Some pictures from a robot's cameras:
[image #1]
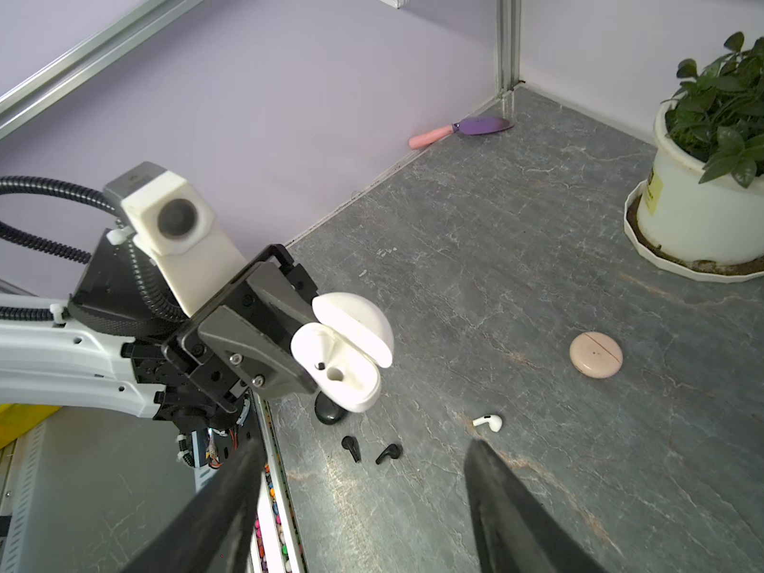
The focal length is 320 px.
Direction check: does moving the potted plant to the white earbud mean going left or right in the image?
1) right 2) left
2
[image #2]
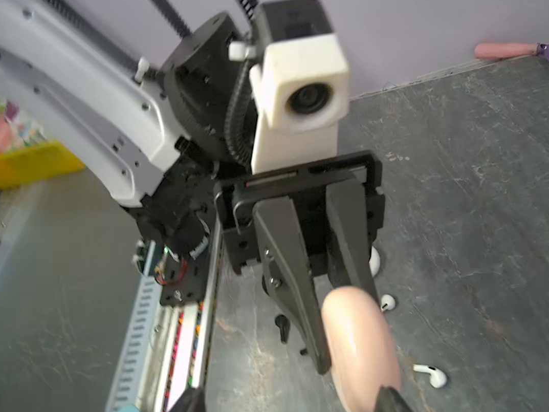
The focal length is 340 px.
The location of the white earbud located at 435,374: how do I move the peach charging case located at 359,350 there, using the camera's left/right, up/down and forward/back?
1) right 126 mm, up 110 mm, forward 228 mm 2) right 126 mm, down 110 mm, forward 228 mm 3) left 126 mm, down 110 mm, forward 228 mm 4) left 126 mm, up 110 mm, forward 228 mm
2
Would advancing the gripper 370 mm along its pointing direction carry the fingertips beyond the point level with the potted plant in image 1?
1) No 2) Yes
2
